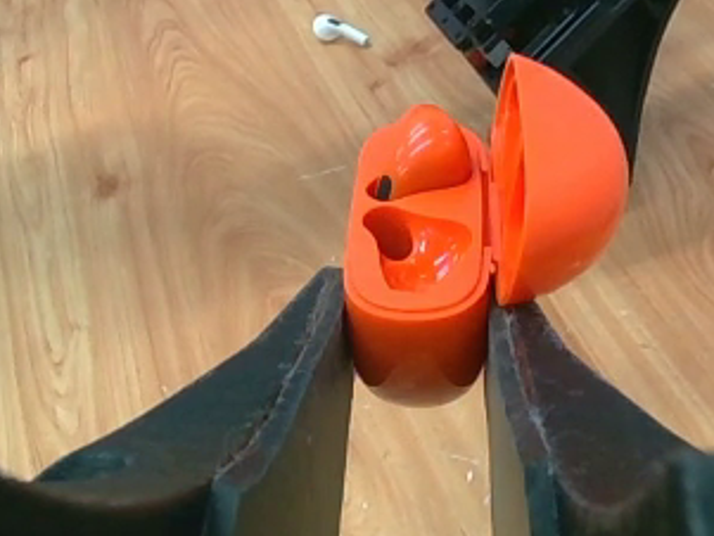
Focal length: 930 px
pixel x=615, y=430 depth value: 8.4 centimeters.
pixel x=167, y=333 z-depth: 39.5 centimeters.
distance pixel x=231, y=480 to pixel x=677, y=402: 29.4 centimeters.
